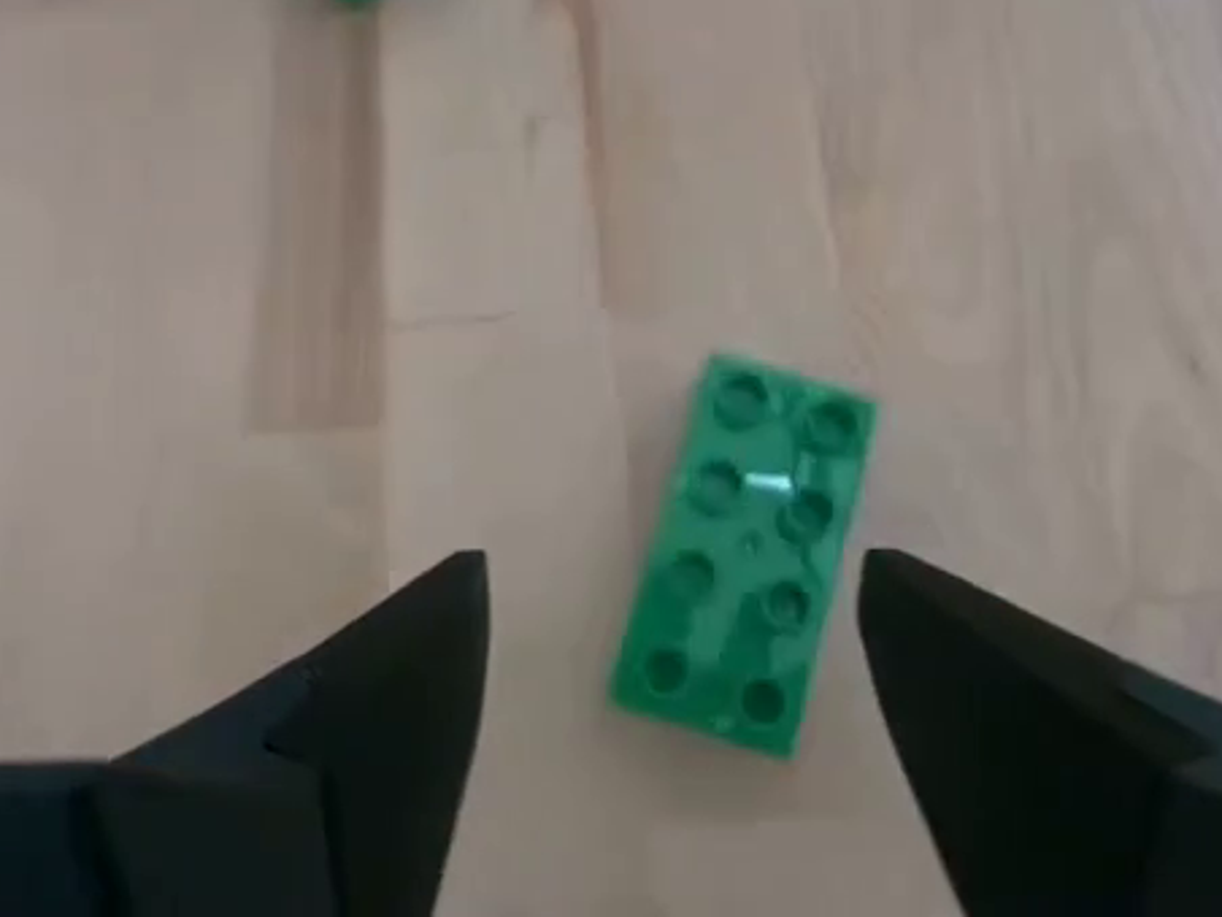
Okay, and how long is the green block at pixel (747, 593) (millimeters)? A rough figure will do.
Around 61 mm
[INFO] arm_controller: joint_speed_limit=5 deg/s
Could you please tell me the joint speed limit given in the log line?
The joint speed limit is 5 deg/s.
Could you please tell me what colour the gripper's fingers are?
Black
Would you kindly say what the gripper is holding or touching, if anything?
Nothing, as far as can be seen
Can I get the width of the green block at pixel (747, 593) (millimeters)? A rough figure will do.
Around 31 mm
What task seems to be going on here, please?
Picking up a green toy brick
